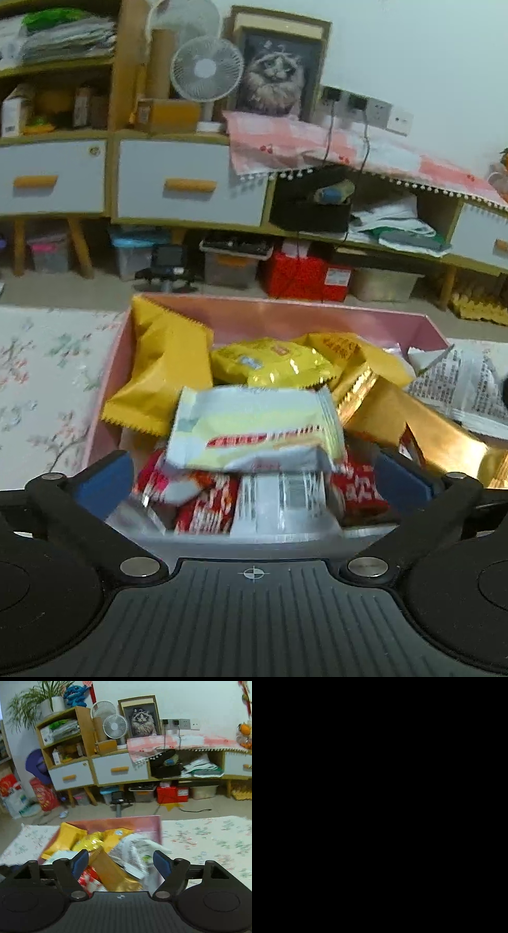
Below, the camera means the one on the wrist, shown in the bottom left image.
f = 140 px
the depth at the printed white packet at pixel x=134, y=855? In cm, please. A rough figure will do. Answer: 18
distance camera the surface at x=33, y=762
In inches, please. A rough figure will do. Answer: 41
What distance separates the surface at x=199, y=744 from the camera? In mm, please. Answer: 785
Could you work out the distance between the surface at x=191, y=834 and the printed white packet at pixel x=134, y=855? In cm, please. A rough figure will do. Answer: 18
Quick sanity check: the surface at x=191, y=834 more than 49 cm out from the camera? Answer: no
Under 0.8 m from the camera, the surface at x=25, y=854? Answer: yes
